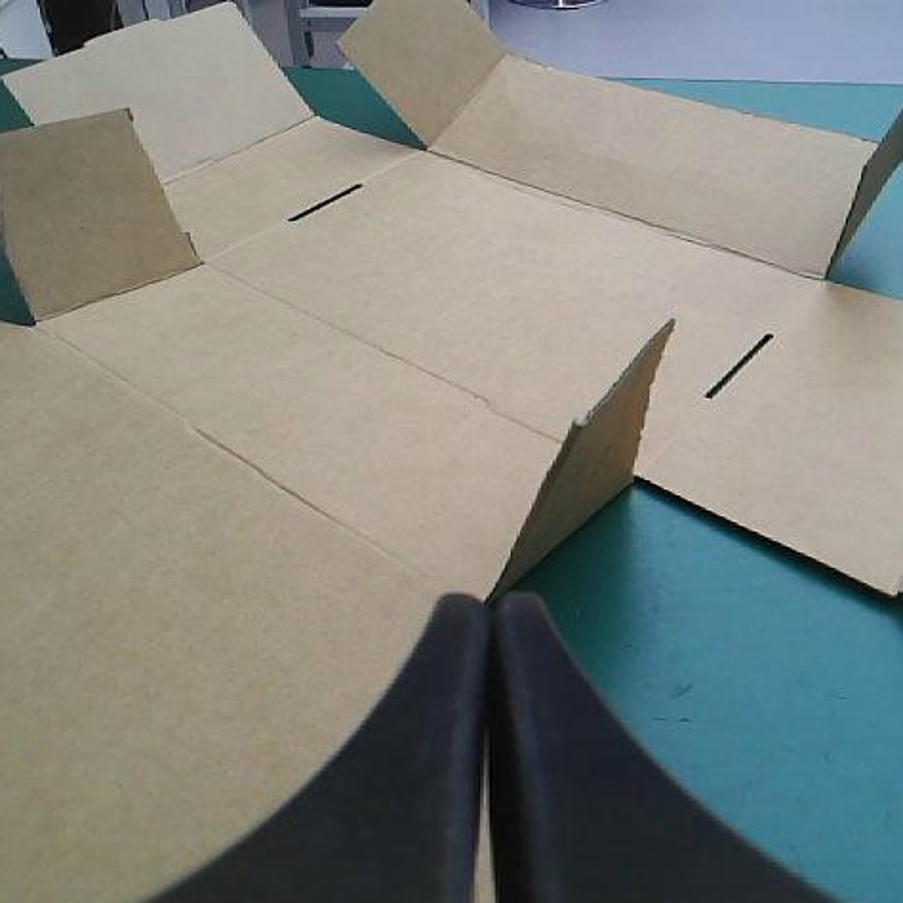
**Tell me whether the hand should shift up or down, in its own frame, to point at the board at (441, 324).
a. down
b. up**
a

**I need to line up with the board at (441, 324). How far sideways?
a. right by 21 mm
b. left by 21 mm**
b

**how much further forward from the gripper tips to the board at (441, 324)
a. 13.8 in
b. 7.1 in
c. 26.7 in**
a

